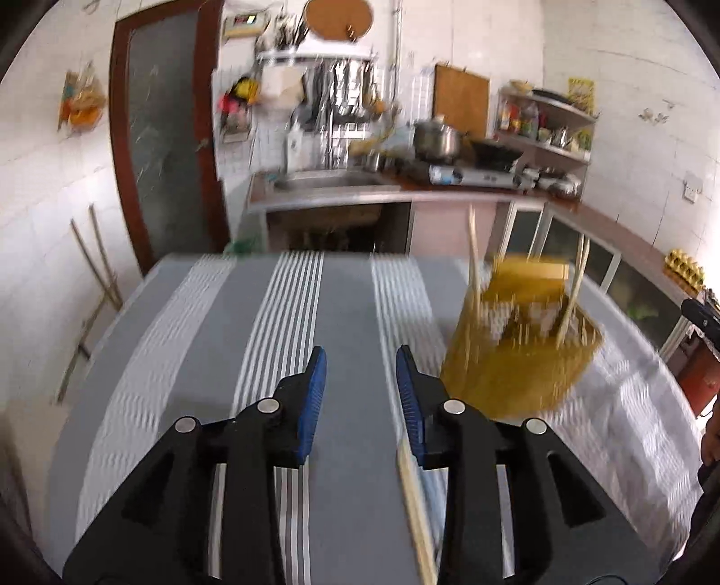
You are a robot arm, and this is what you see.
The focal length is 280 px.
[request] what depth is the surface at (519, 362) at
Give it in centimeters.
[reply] 20.5 cm
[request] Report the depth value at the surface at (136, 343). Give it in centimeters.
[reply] 31.0 cm
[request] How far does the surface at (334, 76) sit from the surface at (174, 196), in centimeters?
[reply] 104.4 cm
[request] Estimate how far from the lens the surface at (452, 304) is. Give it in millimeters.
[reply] 437 mm
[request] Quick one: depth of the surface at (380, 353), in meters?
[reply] 0.350 m
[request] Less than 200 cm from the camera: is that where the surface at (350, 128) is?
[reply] Yes
